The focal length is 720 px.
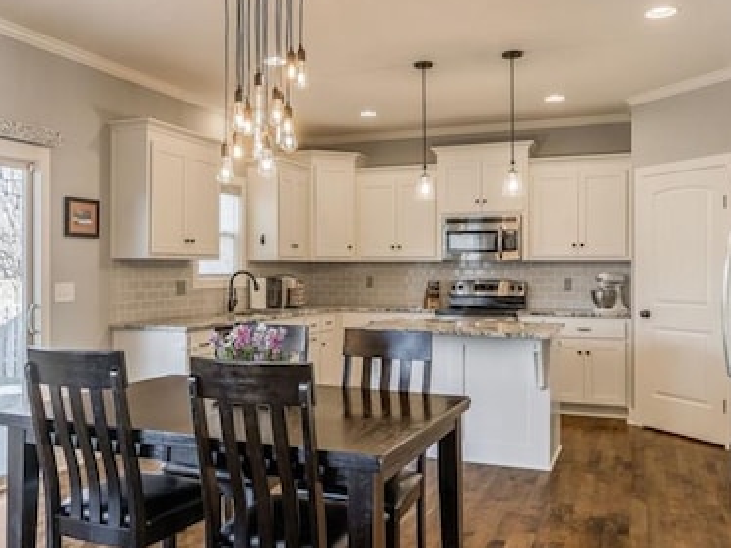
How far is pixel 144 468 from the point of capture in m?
4.68

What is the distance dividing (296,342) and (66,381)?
1.23m

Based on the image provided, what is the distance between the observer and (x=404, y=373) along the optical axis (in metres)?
3.23

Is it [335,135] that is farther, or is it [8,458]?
[335,135]

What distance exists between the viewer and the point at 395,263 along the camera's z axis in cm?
760

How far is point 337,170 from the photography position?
7351 millimetres

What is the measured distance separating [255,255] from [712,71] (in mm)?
4029

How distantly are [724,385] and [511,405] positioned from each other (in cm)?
170

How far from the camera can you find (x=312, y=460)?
2.11m

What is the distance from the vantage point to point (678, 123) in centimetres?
575

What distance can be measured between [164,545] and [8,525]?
2.46 ft

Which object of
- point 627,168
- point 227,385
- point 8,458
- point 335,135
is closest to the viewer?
point 227,385

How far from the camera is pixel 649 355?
5.95 metres

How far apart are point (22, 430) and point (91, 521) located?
0.43 m

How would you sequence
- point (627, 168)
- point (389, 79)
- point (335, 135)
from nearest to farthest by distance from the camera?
point (389, 79), point (627, 168), point (335, 135)

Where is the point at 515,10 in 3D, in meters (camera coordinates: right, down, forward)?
(0.83, -1.46, 4.02)

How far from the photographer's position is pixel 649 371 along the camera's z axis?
5931 mm

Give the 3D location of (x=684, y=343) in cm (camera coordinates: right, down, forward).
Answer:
(244, 53, 564)

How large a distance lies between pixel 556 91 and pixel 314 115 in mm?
2163

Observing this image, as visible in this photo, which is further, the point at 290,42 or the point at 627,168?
the point at 627,168

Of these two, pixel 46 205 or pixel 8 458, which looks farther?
pixel 46 205

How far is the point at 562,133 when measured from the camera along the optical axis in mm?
6986

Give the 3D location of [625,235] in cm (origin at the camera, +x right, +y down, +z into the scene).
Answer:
(230, -34, 650)
